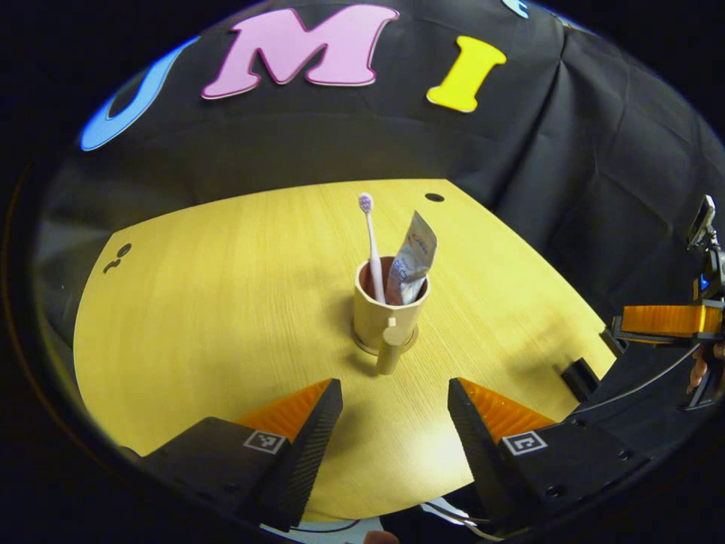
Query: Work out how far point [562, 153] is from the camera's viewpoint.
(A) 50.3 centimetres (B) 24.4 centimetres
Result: (A)
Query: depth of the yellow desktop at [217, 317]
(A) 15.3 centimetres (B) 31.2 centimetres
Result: (B)
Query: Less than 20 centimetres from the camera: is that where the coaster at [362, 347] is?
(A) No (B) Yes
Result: (A)
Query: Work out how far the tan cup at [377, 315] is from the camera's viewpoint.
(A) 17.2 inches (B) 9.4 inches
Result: (B)
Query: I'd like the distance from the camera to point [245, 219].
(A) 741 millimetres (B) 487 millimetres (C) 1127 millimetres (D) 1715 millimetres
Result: (B)
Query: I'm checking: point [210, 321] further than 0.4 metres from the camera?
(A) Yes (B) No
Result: (B)
